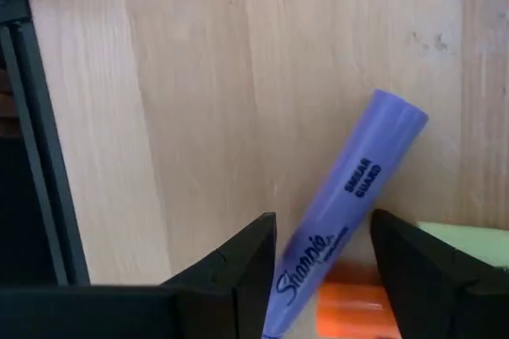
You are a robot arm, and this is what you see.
Prompt: Turning the camera which way, right or left, would fail to move the pale yellow-green marker at pixel (x=504, y=256) toward the centre of the frame?
Response: Left

Prompt: If the pale yellow-green marker at pixel (x=504, y=256)'s image x-coordinate (increasing rightward) were mistakenly reported using the purple capped marker at pixel (x=343, y=221)'s, would the value be too large or too small?
Response: Too small

Prompt: Hooking the purple capped marker at pixel (x=343, y=221) and towing it rightward across the picture would take it which way, away from the centre or toward the centre?
Response: Away from the centre

Prompt: Which direction, right or left, would a camera pan that heads toward the orange marker at pixel (x=353, y=303)?
Response: Right

